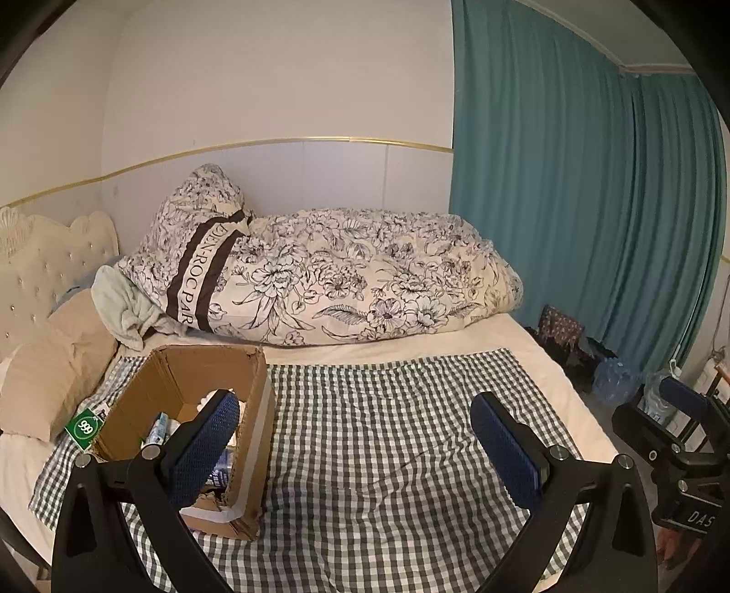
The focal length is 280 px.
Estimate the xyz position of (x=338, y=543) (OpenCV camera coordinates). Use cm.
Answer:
(-2.1, 31.4, 28.8)

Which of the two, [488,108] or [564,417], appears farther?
[488,108]

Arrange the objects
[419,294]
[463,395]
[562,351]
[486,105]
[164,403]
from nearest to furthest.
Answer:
[164,403] → [463,395] → [419,294] → [486,105] → [562,351]

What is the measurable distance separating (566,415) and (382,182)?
1211mm

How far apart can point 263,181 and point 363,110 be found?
1.946ft

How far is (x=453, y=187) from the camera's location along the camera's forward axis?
1.286m

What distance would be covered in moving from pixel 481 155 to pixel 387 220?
0.795 meters

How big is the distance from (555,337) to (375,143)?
1.749m

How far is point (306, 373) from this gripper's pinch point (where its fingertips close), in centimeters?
50.7

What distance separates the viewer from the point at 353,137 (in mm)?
1142

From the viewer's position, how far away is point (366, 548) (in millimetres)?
277

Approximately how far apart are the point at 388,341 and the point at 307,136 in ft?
3.418

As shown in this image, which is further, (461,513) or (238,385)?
(238,385)

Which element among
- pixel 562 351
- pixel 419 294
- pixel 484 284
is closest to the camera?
pixel 419 294

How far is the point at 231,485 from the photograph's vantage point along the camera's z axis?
0.757 feet

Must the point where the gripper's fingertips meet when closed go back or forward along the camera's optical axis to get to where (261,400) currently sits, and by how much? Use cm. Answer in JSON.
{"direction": "forward", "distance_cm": 26.1}

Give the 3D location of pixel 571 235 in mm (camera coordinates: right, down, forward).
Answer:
(1472, -528, 1430)

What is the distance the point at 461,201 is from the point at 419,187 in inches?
10.11

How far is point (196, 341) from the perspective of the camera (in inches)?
27.97

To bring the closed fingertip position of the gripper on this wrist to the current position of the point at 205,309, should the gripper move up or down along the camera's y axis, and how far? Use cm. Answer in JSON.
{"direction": "up", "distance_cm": 4.5}

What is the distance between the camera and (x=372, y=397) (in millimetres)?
551

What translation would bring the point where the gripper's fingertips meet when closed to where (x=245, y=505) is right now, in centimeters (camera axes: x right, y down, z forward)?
(-12.5, 18.7, 12.2)

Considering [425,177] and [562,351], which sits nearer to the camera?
[425,177]

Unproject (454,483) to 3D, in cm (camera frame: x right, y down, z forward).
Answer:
(16.2, 27.3, 37.1)

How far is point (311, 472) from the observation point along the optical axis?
39.4cm

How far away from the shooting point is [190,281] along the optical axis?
61.6 centimetres

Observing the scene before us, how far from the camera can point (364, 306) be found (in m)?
0.704
